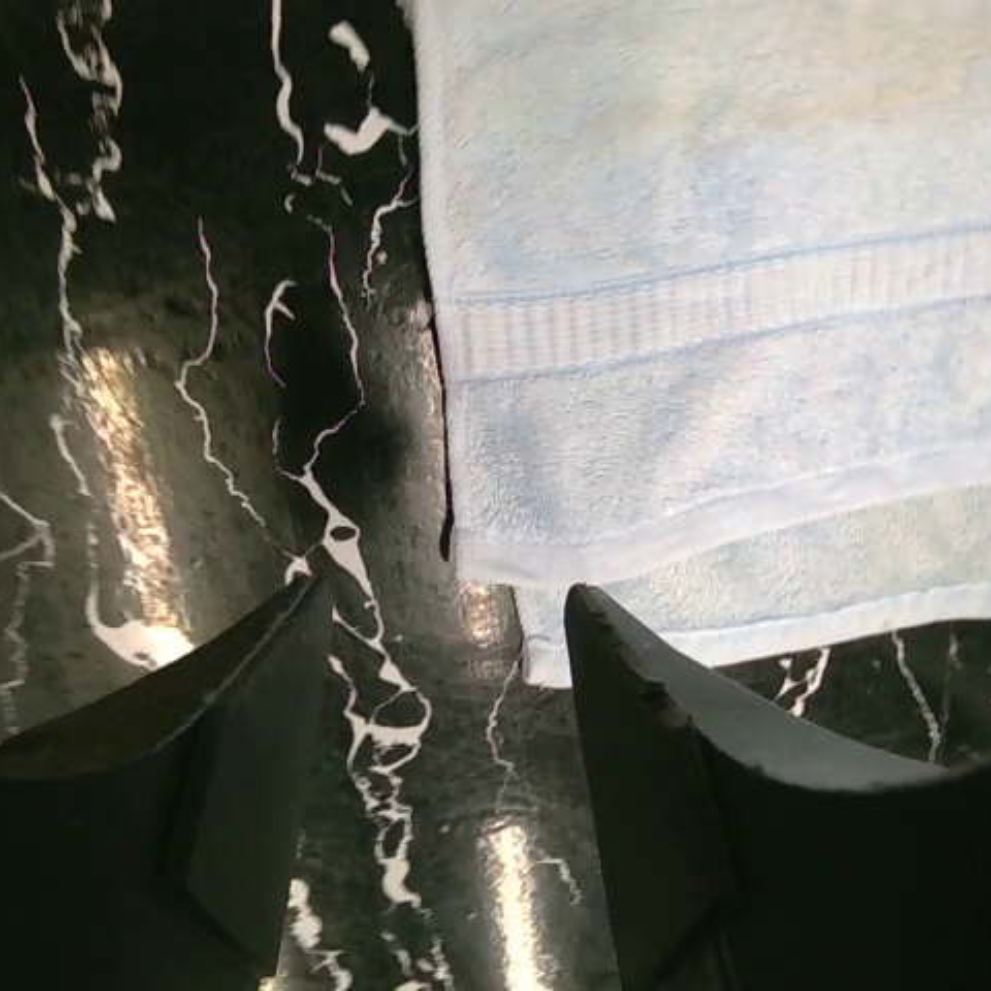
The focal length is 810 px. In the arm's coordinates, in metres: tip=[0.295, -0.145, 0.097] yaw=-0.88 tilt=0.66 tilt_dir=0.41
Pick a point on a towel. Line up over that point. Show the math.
Towel: at (773, 259)
Where the gripper would land: (385, 498)
Gap right in the picture ~ 0.114 m
Gap up in the picture ~ 0.069 m
Picture right, in the arm's axes = (cos(yaw), sin(yaw)) = (cos(-0.88), sin(-0.88)) = (0.637, -0.771)
Picture up, in the arm's axes = (-sin(yaw), cos(yaw)) = (0.771, 0.637)
Move = gap right * picture right + gap up * picture up = 0.114 * (0.637, -0.771) + 0.069 * (0.771, 0.637) = (0.126, -0.044) m
Goal = tip + move = (0.295, -0.145) + (0.126, -0.044) = (0.421, -0.189) m
Length of the move = sqrt(0.126**2 + (-0.044)**2) = 0.133 m
Already lined up (within 0.02 m)? 0.133 >= 0.02, so no
